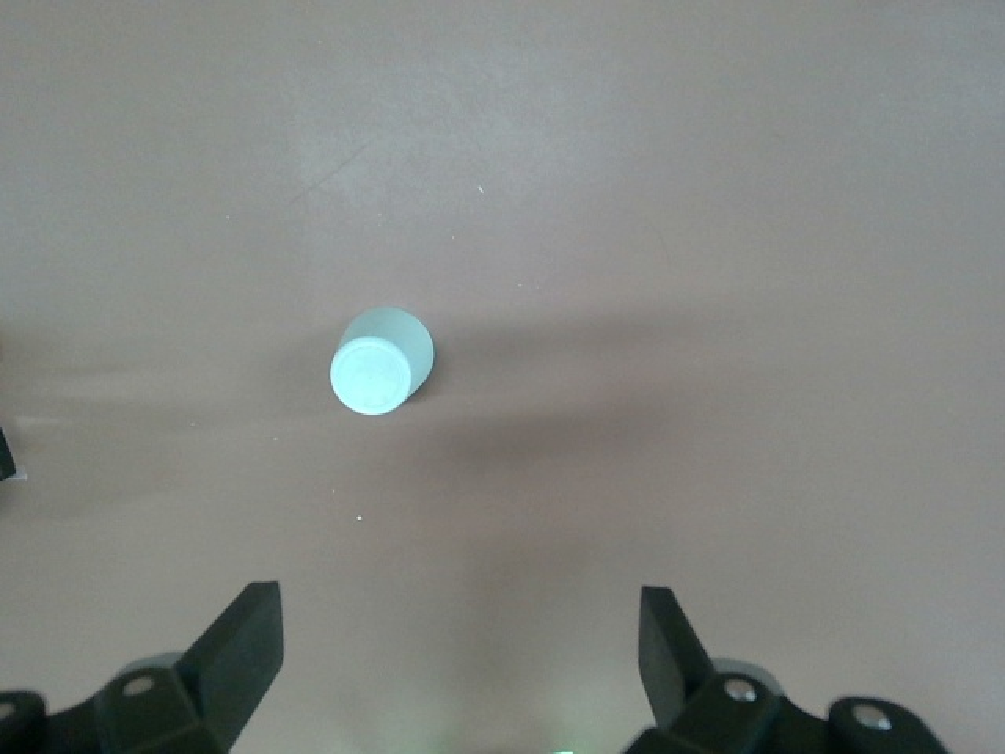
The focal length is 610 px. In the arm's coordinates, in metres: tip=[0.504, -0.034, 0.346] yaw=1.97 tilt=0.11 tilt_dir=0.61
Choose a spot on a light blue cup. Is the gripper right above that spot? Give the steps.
Light blue cup: pixel (382, 362)
Where the gripper would land: (479, 358)
Offset right in the picture ≈ -0.065 m
Offset up in the picture ≈ 0.015 m
Picture right, in the arm's axes = (cos(yaw), sin(yaw)) = (cos(1.97), sin(1.97)) = (-0.389, 0.921)
Picture up, in the arm's axes = (-sin(yaw), cos(yaw)) = (-0.921, -0.389)
Move = offset right · picture right + offset up · picture up = -0.065 · (-0.389, 0.921) + 0.015 · (-0.921, -0.389) = (0.011, -0.066) m
Target = tip + move = (0.504, -0.034) + (0.011, -0.066) = (0.515, -0.100) m
Length of the move = √(0.011² + (-0.066)²) = 0.067 m
Lined up (within 0.02 m)? 0.067 ≥ 0.02, so no
